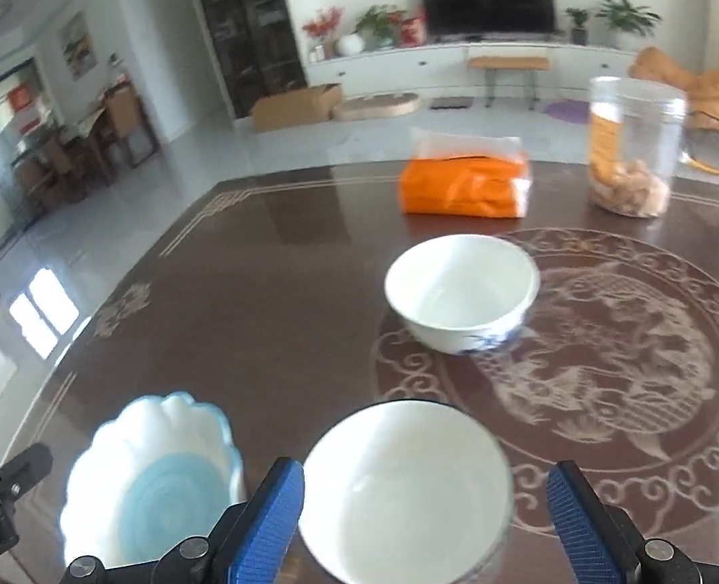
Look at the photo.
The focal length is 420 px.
Say the depth of the spot at [86, 485]. Measure in centimeters.
Roughly 26.3 cm.

Camera-to-spot at [250, 324] range (centimeters)?
Roughly 41.9 cm from the viewpoint.

Depth of the spot at [563, 122] from the viewer (centimeters)?
197.1 cm.

